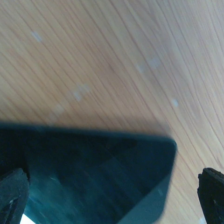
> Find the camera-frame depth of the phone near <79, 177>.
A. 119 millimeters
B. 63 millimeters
A. 119 millimeters
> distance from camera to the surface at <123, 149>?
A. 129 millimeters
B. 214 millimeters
A. 129 millimeters
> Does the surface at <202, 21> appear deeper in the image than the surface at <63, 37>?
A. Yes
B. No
A. Yes
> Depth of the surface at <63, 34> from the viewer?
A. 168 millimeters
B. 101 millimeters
B. 101 millimeters
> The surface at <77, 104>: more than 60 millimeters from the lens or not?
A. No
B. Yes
B. Yes
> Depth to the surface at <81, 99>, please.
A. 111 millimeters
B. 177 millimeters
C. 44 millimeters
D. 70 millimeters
A. 111 millimeters
